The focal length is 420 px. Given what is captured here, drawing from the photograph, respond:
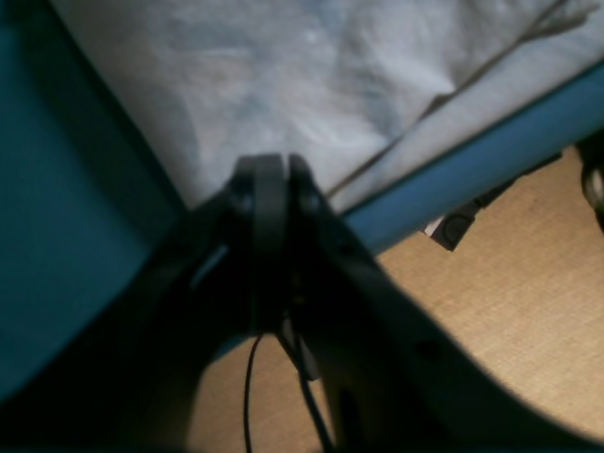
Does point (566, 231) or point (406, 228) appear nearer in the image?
point (406, 228)

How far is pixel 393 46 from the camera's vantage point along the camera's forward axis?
171mm

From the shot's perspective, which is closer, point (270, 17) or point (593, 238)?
point (270, 17)

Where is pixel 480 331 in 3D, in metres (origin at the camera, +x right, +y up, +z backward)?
(0.422, -0.249, -1.020)

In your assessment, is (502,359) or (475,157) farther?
(502,359)

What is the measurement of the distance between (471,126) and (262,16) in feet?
0.344

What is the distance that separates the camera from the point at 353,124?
173 mm

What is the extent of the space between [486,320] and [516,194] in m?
0.304

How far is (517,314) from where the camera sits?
1023mm

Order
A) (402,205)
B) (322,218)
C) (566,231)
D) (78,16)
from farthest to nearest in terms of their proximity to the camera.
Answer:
(566,231) > (402,205) > (78,16) > (322,218)

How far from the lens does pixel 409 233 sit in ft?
0.673

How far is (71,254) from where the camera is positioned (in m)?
0.176

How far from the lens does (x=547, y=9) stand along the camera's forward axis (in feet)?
0.598

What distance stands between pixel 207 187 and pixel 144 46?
0.198 ft

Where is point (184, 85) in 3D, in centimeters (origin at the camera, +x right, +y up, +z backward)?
(-4.6, 5.5, -15.8)

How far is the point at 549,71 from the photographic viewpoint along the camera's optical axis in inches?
7.64

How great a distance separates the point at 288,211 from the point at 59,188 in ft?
0.420

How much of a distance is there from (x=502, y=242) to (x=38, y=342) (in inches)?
39.31

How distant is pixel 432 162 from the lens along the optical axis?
7.72 inches

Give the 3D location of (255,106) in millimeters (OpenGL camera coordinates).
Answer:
(-19, 48, -165)

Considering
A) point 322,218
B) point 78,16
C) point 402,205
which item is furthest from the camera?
point 402,205

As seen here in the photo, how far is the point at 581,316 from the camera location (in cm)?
104.3

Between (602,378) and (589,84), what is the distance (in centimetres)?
114.2
